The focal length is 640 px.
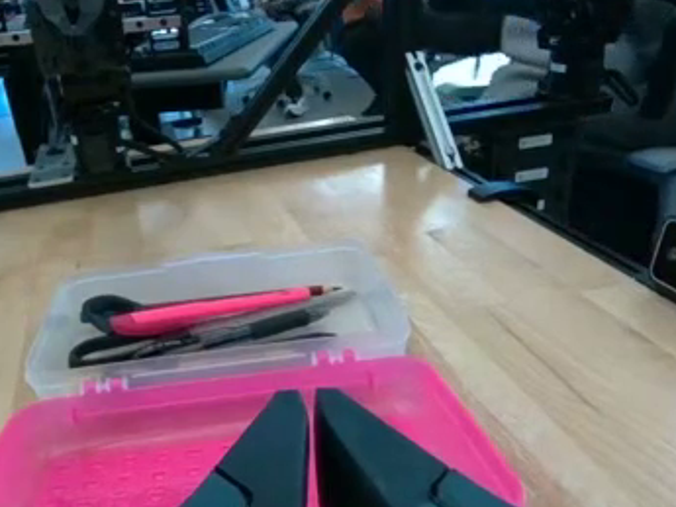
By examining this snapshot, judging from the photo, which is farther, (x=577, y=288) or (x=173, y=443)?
(x=577, y=288)

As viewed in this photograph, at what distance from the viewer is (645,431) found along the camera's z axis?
33.7 cm

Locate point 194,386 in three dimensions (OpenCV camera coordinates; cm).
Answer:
(-7.6, 7.0, 32.4)

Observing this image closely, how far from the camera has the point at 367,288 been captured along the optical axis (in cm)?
46.2

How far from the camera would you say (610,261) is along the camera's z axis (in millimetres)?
511

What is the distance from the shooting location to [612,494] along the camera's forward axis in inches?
11.83

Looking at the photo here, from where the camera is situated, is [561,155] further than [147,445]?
Yes

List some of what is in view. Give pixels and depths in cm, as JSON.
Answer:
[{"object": "pink-red pen", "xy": [208, 308], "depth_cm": 39.7}]

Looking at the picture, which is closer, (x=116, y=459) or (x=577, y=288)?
(x=116, y=459)

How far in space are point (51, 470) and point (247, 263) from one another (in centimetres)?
20.5

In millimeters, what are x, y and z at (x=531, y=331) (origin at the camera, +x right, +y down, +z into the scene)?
(122, 51, 424)

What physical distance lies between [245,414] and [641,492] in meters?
0.189

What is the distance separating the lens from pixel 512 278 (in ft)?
1.602

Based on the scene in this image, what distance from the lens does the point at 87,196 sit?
2.320 ft

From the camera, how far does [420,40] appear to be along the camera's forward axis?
2.577 feet

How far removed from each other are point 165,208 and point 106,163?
4.49 inches

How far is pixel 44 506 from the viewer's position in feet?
0.942

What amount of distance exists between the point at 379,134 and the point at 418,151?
5.4cm
